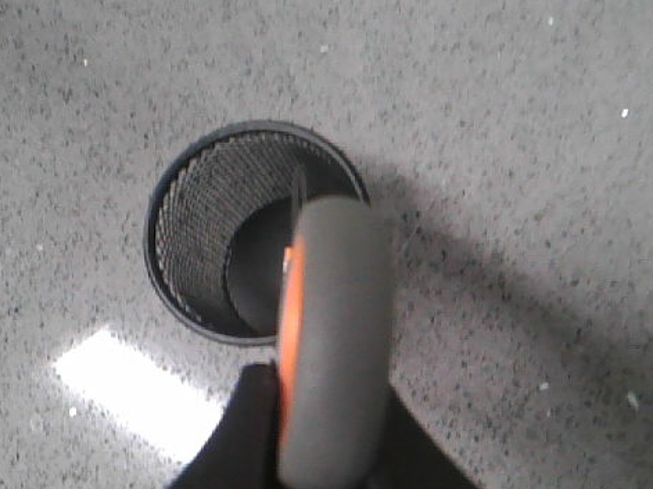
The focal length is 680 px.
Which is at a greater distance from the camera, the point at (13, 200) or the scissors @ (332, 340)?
Farther: the point at (13, 200)
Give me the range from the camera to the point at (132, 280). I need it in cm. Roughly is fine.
Somewhere near 36 centimeters.
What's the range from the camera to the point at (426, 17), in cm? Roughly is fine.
It's 37 centimeters away.
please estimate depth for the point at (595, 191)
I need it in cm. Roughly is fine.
About 33 centimeters.
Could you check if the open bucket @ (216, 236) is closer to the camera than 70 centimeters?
yep
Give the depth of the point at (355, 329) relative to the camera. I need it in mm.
The point at (355, 329) sits about 74 millimeters away.
